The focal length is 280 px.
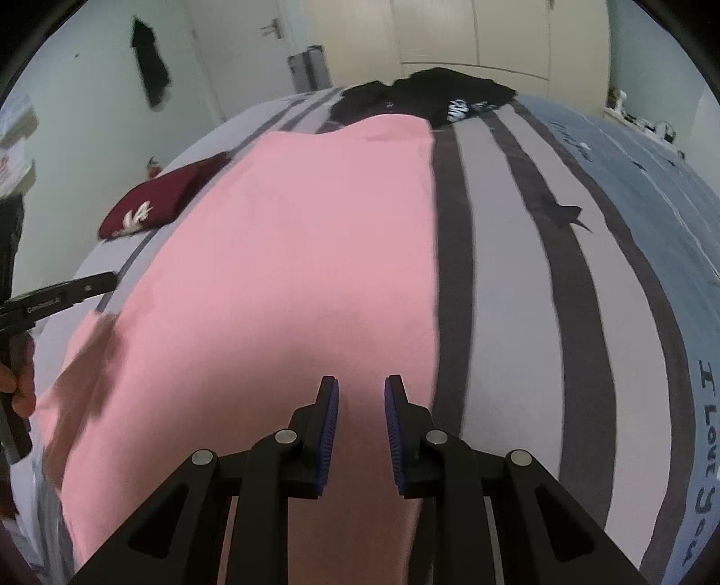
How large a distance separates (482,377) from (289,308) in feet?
0.42

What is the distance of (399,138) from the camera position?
333mm

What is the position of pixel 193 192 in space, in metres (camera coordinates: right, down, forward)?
(-0.262, -0.191, 0.351)

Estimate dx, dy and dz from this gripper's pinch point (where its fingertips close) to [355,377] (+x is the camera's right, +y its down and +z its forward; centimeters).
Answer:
(-0.3, -0.1, 2.2)

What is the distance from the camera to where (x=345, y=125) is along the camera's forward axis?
0.42m

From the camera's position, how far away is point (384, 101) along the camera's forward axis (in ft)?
1.45

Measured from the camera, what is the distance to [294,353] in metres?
0.17

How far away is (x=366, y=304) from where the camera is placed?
0.587 feet

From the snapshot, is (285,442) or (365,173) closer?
(285,442)

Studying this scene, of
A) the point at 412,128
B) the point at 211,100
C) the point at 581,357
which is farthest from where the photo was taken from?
the point at 211,100

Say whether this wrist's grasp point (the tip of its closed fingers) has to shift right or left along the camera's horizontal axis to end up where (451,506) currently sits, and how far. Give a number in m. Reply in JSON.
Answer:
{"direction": "right", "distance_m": 0.020}

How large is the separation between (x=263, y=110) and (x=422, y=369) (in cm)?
92.8

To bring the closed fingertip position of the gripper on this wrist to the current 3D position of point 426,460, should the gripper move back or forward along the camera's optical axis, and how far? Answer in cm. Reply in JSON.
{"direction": "back", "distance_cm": 5.8}

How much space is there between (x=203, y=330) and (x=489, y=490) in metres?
0.20

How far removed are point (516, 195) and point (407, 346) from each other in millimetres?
207

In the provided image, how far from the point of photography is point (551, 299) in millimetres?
162

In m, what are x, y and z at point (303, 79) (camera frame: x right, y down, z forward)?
(-0.335, -1.403, 1.200)

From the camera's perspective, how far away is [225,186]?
12.51 inches

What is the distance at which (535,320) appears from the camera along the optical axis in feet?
0.51

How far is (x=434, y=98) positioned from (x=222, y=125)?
705 mm

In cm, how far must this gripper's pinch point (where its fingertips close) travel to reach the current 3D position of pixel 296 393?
4.4

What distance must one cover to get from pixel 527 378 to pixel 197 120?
8.803 ft

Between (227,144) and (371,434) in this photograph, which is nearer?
(371,434)

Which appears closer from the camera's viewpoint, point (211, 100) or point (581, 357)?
point (581, 357)

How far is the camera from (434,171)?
10.90 inches

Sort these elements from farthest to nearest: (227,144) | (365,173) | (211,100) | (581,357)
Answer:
(211,100), (227,144), (365,173), (581,357)

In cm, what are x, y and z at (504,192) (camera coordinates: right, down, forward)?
(14.8, -12.5, 23.9)
